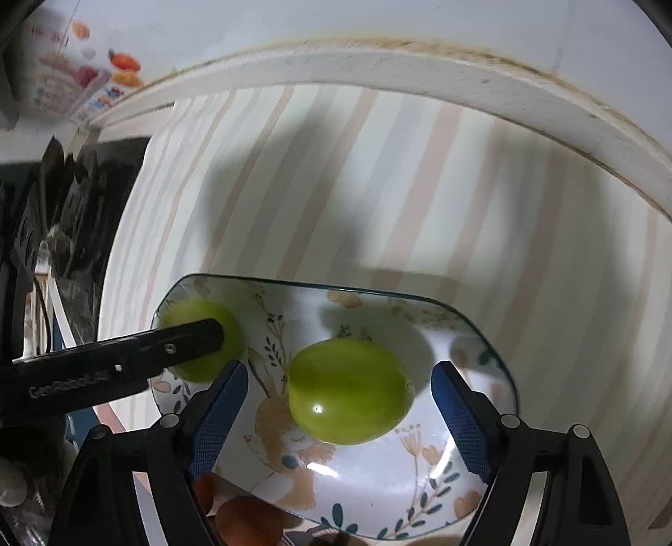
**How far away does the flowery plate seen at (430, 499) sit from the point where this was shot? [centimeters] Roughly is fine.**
12 centimeters

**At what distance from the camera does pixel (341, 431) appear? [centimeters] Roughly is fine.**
11 centimeters

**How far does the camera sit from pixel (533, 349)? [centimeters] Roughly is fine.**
13 centimeters

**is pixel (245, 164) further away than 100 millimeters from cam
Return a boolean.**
true

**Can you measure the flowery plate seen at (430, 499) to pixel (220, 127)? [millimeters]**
358 millimeters

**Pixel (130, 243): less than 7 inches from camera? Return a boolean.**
false

